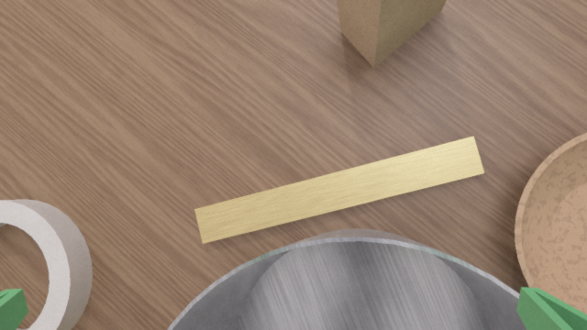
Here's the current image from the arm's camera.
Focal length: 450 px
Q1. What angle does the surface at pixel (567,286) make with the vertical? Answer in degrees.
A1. 53

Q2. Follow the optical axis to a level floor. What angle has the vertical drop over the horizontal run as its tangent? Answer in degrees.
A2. 81

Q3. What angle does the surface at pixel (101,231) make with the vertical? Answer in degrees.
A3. 90

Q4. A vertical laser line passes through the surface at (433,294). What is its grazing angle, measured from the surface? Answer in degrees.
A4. 90

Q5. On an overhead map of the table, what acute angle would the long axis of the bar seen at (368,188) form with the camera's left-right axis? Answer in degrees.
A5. 14

